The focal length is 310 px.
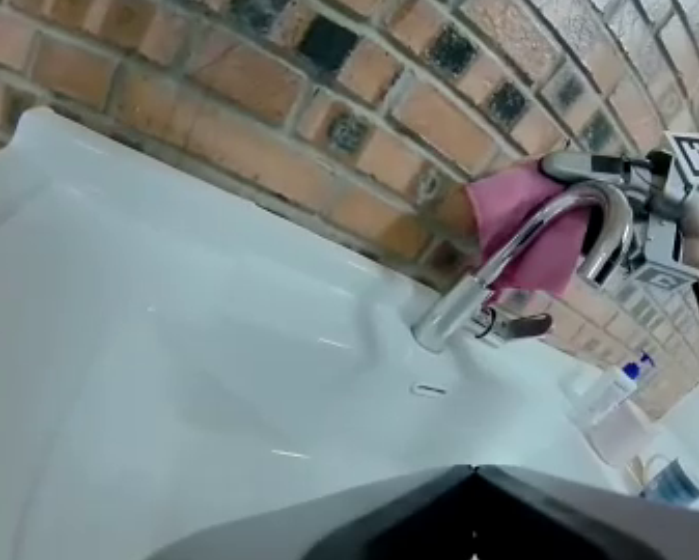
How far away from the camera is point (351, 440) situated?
1.049 feet

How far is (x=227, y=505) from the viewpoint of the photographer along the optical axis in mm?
255

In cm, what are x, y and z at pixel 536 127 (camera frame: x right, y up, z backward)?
(19.5, 17.8, -29.0)

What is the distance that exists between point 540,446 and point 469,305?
0.868 feet

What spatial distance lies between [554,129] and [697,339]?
851 millimetres

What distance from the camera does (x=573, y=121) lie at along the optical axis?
0.280 m

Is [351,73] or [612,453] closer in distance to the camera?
[351,73]

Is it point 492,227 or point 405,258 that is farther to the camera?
point 405,258

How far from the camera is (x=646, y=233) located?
0.191 meters

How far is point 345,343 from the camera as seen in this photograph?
0.332m

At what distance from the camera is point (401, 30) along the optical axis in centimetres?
24.9

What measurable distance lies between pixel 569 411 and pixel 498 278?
1.052 feet

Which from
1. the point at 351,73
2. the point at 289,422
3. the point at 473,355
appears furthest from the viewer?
the point at 473,355

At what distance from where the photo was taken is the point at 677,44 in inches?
7.92

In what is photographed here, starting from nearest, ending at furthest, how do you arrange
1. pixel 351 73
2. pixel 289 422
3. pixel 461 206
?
pixel 351 73 < pixel 289 422 < pixel 461 206

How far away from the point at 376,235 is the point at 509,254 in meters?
0.152

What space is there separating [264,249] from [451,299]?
208mm

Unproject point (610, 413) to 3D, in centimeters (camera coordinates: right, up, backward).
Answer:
(39.9, -21.7, -35.0)

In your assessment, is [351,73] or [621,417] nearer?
[351,73]

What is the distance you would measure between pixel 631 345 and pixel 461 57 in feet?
2.270

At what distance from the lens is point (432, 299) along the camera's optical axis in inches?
15.62

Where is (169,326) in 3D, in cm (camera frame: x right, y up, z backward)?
(-15.8, -3.7, -27.4)

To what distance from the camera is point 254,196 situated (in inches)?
13.35
